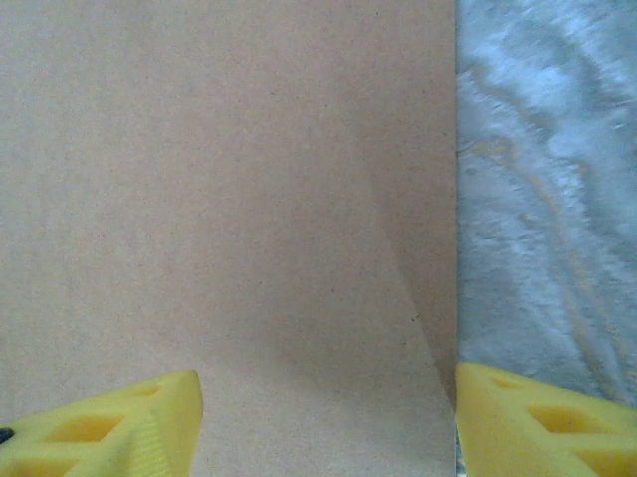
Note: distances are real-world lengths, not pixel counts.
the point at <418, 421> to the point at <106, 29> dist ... 17.3 cm
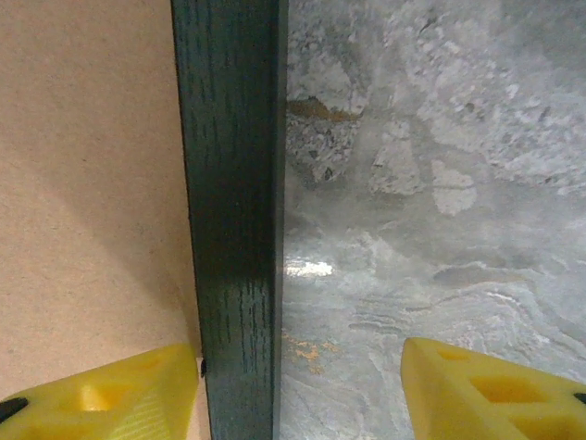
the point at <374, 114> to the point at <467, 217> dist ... 3.9 cm
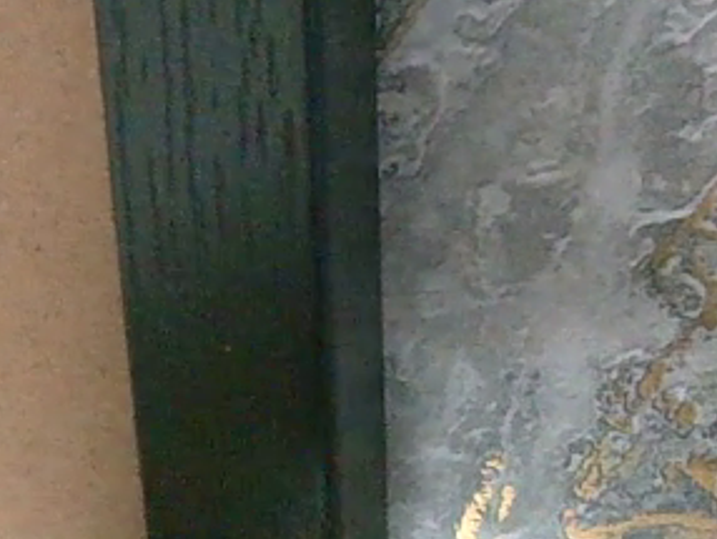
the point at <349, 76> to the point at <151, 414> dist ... 3.6 cm
